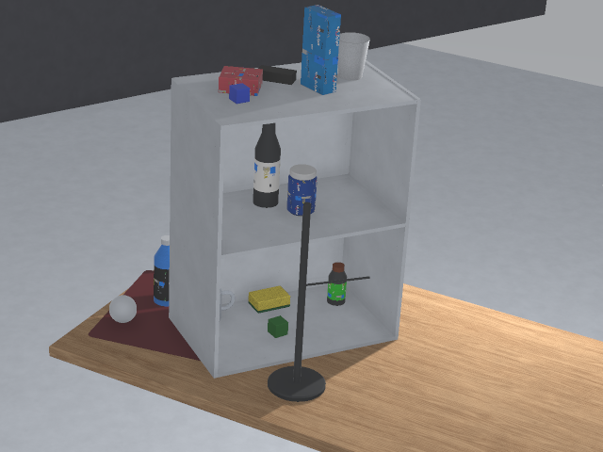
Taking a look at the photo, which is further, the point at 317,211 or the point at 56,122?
the point at 56,122

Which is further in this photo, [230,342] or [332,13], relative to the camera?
[230,342]

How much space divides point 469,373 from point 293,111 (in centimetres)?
76.5

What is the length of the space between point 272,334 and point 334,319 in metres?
0.174

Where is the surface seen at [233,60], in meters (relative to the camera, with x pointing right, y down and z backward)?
(-0.361, -0.873, -7.448)

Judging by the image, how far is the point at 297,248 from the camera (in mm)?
3528

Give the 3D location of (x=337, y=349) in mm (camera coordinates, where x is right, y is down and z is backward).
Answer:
(86, 294, -3345)

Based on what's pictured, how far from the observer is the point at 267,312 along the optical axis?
347.9 cm

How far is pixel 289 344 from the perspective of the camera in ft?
10.993

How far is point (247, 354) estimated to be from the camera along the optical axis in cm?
330.0

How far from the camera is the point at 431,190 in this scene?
249.60 inches

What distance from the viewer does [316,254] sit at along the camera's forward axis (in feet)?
11.688

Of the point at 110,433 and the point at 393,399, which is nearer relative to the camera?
the point at 393,399

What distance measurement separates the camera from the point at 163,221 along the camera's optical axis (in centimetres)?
592.8

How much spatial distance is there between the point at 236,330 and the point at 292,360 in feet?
0.589

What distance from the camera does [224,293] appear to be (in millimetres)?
3424

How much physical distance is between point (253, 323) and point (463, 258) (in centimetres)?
247.0

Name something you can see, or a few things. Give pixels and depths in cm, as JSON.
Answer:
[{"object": "cup", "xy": [352, 55], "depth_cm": 317.9}, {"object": "jar", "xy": [301, 188], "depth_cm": 323.5}]
